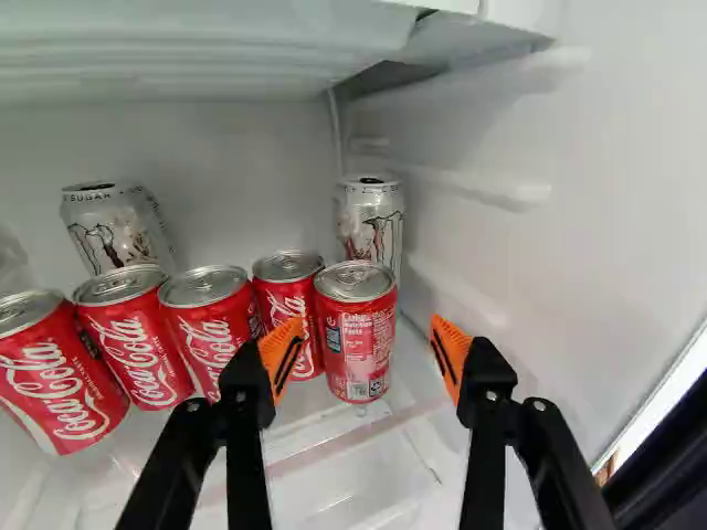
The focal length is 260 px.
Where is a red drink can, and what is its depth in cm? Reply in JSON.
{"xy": [356, 337], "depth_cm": 17.6}
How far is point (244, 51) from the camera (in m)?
0.122
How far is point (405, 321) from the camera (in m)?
0.302
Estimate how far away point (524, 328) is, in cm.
16.7
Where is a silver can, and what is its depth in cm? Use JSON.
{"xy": [372, 226], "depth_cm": 21.7}
